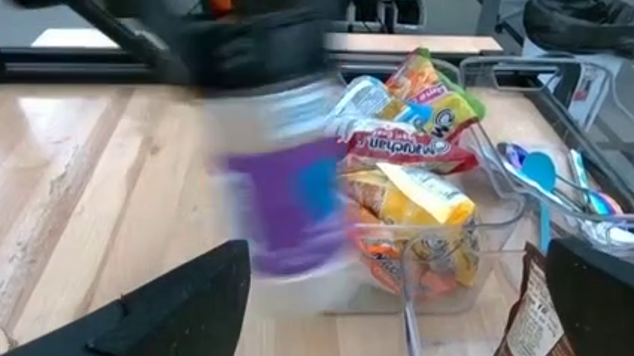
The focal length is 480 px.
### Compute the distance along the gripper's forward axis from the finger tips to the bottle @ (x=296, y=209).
Approx. 2.0 in

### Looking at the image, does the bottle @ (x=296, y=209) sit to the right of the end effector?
No

